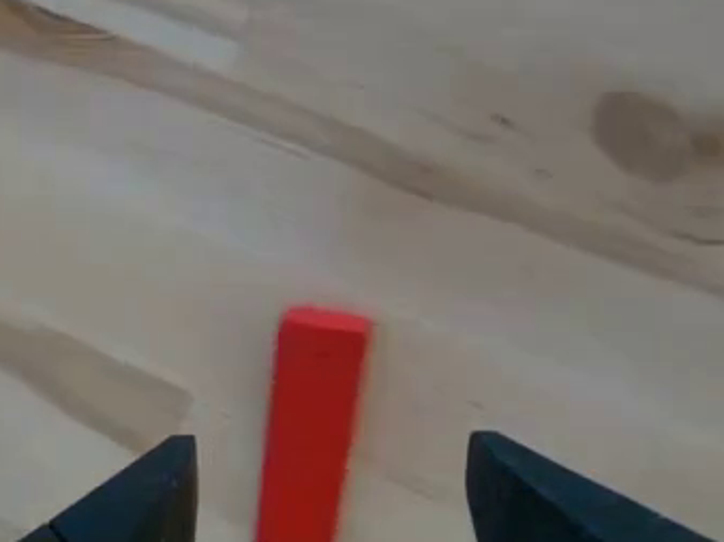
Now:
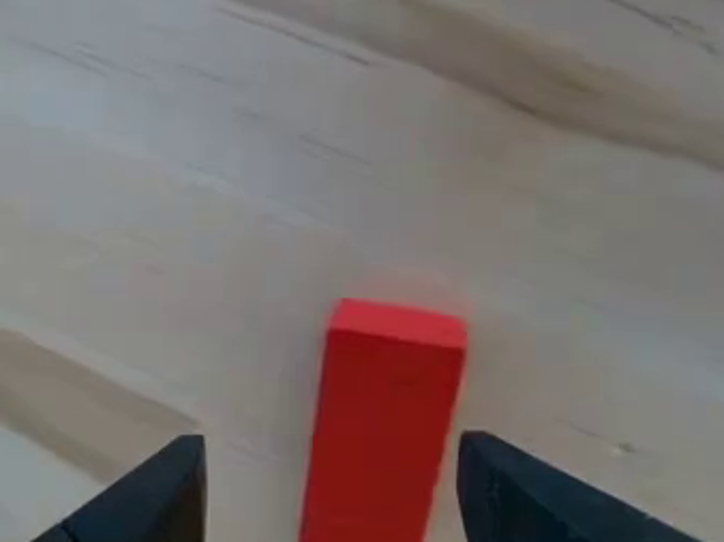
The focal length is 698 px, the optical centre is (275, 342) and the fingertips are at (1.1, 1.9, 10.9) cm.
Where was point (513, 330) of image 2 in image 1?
[402, 325]
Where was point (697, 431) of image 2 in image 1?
[522, 393]
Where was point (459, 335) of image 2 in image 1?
[364, 325]
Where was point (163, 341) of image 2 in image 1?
[167, 336]
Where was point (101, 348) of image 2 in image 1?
[125, 342]
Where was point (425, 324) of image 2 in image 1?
[346, 321]
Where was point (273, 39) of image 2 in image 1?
[248, 142]
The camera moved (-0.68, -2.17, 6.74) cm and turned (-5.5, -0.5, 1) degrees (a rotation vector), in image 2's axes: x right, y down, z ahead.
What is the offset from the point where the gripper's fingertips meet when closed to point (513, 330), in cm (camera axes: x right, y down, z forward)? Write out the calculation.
Match in image 1: (402, 325)
Lens distortion: small
Corrected for the turn = (402, 325) rotated by (5.5, 0.5, -1) degrees = (408, 255)
Parallax in x = 408 - 513 = -105 px
Pixels from centre = 408 - 275 = 133 px
Depth = (focal length * move right - pixels from centre * move ahead) / parallax = (698 * (-0.68) - 133 * 6.74) / (-105) = (-474.64 - 896.42) / (-105) = -1371.06 / (-105) = 13.1 cm
Right of the camera = (x - centre x) * depth / focal length = (513 - 275) * 13.1 / 698 = 4.5 cm
Down from the camera = (y - centre y) * depth / focal length = (330 - 342) * 13.1 / 698 = -0.2 cm
Offset = (right, down, depth) - fingertips = (4.5, -0.2, 13.1) - (1.1, 1.9, 10.9) = (3.4, -2.1, 2.2) cm
If I closed now, would that point be between the fingertips? no
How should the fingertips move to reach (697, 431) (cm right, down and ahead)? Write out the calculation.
Match in image 1: (522, 393)
Lens distortion: small
Corrected for the turn = (522, 393) rotated by (5.5, 0.5, -1) degrees = (529, 322)
Parallax in x = 529 - 697 = -168 px
Pixels from centre = 529 - 275 = 254 px
Depth = (focal length * move right - pixels from centre * move ahead) / parallax = (698 * (-0.68) - 254 * 6.74) / (-168) = (-474.64 - 1711.96) / (-168) = -2186.6 / (-168) = 13.0 cm
Right of the camera = (x - centre x) * depth / focal length = (697 - 275) * 13.0 / 698 = 7.9 cm
Down from the camera = (y - centre y) * depth / focal length = (431 - 342) * 13.0 / 698 = 1.7 cm
Offset = (right, down, depth) - fingertips = (7.9, 1.7, 13.0) - (1.1, 1.9, 10.9) = (6.8, -0.2, 2.1) cm
If I closed now, would that point be between the fingertips? no
